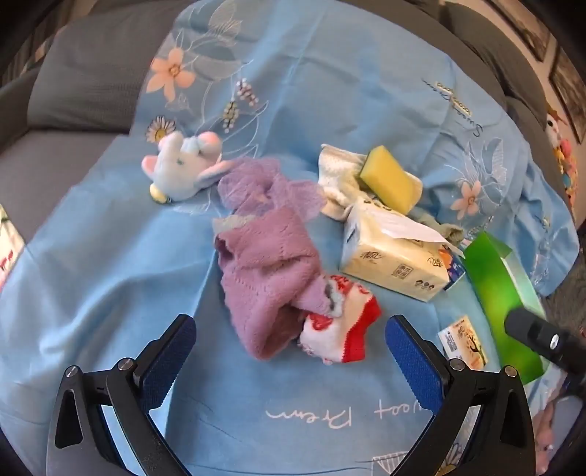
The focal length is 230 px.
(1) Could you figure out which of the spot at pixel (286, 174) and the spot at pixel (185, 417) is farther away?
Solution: The spot at pixel (286, 174)
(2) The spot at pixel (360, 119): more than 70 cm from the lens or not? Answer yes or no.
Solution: No
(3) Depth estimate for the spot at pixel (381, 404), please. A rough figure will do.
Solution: 14 cm
